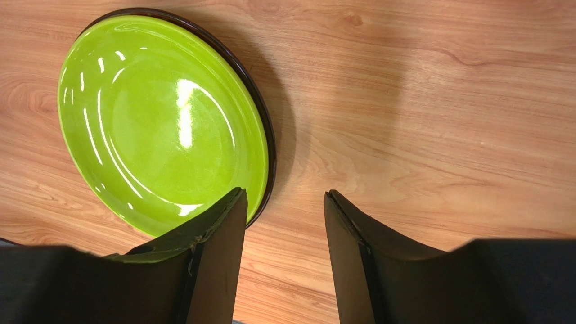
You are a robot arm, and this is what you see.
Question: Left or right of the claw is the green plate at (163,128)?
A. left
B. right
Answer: A. left

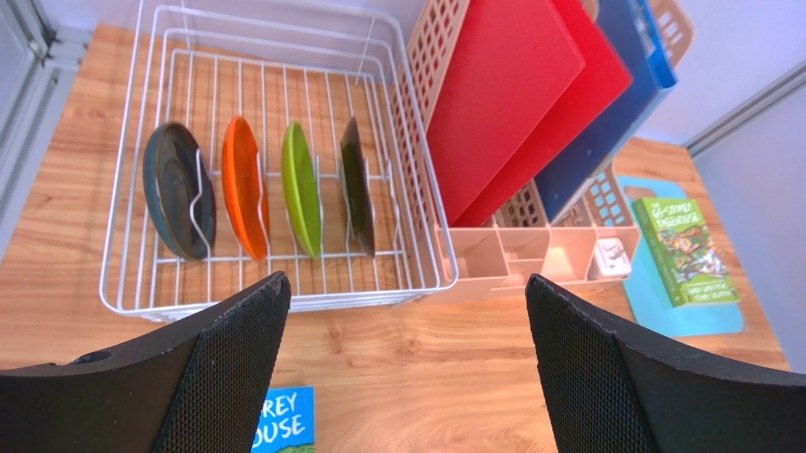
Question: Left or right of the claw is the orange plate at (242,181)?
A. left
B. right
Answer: A. left

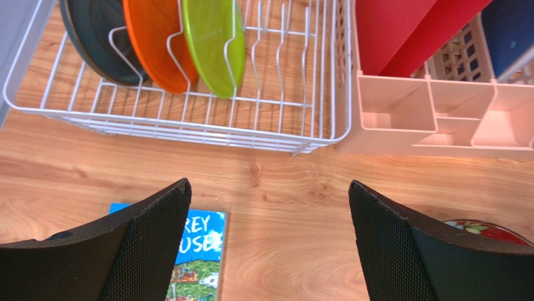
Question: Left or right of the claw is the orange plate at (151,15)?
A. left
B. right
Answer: A. left

